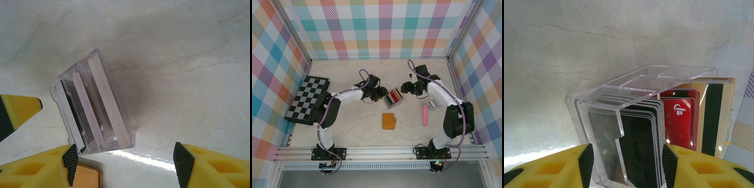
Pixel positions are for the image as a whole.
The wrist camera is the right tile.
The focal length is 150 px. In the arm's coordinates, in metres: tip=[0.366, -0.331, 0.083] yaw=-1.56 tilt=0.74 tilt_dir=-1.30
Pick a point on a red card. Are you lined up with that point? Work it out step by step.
Red card: pixel (680, 122)
Going straight down, the gripper lands at: (585, 122)
Gap right in the picture ≈ 0.065 m
Gap up in the picture ≈ -0.003 m
Picture right, in the arm's axes = (cos(yaw), sin(yaw)) = (cos(-1.56), sin(-1.56)) = (0.011, -1.000)
Picture up, in the arm's axes = (-sin(yaw), cos(yaw)) = (1.000, 0.011)
Move = gap right · picture right + gap up · picture up = 0.065 · (0.011, -1.000) + (-0.003) · (1.000, 0.011) = (-0.002, -0.065) m
New position = tip + move = (0.366, -0.331) + (-0.002, -0.065) = (0.364, -0.396) m
Distance to move = √((-0.002)² + (-0.065)²) = 0.065 m
Lined up (within 0.02 m)? 0.065 ≥ 0.02, so no
